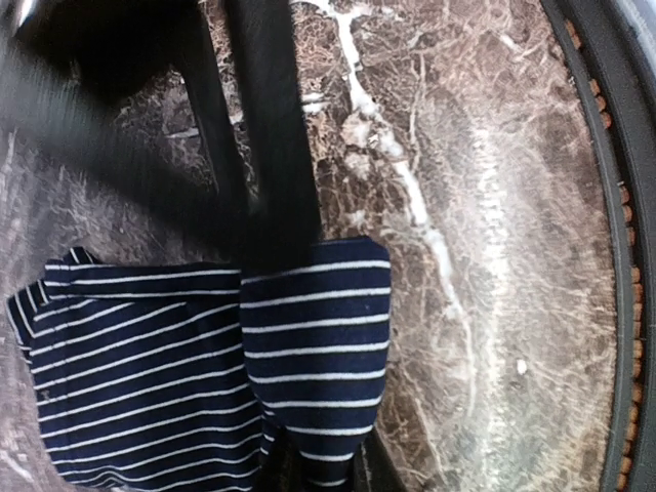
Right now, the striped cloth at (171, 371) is 6 cm from the gripper tips.
